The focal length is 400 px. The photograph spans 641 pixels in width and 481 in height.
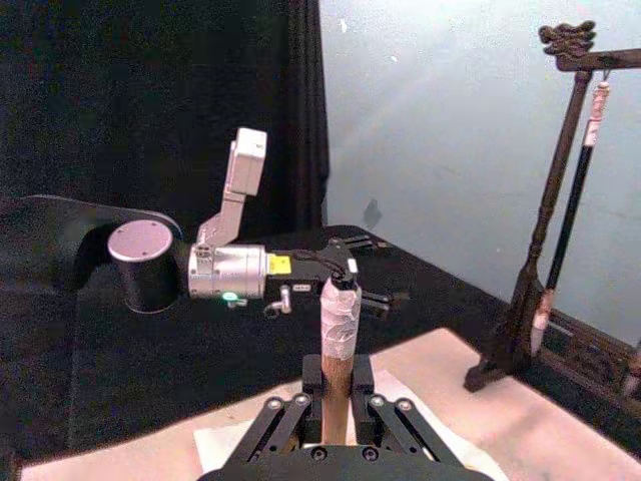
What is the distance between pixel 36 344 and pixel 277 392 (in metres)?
0.70

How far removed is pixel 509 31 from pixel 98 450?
70.7 centimetres

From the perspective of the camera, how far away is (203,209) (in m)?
1.00

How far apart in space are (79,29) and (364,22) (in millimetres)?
579

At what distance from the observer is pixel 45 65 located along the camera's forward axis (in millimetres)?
782

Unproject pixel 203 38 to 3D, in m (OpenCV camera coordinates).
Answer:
(-0.259, -0.458, 0.886)

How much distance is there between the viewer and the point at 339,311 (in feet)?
0.43

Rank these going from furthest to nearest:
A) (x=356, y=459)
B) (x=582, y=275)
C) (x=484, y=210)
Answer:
(x=484, y=210) > (x=582, y=275) > (x=356, y=459)

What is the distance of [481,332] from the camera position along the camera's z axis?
552 mm

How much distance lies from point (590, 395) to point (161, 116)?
0.93m

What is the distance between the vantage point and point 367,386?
142 mm

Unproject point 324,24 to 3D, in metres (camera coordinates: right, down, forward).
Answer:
(0.014, -0.527, 0.954)

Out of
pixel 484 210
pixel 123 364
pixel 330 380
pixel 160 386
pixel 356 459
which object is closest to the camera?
pixel 356 459

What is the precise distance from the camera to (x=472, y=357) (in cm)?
49.6

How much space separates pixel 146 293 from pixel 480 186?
520mm

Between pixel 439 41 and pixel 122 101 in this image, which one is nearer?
pixel 439 41

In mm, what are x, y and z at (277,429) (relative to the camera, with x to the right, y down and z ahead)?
(-12, 57, 119)

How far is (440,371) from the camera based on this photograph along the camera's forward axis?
1.548 ft

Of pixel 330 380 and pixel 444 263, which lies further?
pixel 444 263

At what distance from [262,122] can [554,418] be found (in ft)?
2.82

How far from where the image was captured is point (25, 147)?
0.81 meters

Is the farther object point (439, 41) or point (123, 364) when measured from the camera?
point (439, 41)

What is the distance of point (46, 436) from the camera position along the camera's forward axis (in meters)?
0.92
